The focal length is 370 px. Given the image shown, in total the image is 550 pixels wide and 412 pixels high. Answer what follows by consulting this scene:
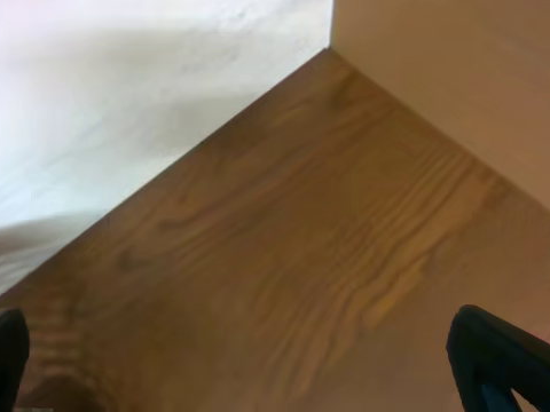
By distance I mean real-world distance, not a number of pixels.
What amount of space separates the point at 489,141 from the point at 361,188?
16.9 centimetres

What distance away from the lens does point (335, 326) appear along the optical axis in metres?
0.454

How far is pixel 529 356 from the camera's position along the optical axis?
0.245 feet

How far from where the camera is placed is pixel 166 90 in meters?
0.444

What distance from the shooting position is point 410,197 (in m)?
0.512

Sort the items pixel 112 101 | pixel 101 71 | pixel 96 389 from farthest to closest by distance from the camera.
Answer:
pixel 96 389 → pixel 112 101 → pixel 101 71

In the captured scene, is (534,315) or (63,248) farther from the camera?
(63,248)

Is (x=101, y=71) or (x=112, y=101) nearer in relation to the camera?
(x=101, y=71)

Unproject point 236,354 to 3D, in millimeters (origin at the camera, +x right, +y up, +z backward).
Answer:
(-47, -180, -448)

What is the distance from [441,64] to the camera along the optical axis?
1.553ft

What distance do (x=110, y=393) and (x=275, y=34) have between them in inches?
20.14

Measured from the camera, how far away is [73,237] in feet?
1.689

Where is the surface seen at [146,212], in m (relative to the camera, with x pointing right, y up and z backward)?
(-0.188, -0.009, -0.528)

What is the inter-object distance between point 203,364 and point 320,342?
5.65 inches

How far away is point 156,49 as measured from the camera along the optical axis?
39.2 centimetres

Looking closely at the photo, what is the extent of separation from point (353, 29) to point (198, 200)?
33.6 cm

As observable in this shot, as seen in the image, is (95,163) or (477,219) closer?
(95,163)

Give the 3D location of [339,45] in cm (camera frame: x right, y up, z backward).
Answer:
(10.1, 25.4, -59.3)

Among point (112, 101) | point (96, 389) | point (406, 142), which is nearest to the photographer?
point (112, 101)

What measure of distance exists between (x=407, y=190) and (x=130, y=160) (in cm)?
37.6

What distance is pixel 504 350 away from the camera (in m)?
0.081

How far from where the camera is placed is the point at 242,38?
0.471 metres

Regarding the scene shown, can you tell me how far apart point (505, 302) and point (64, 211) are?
556 mm
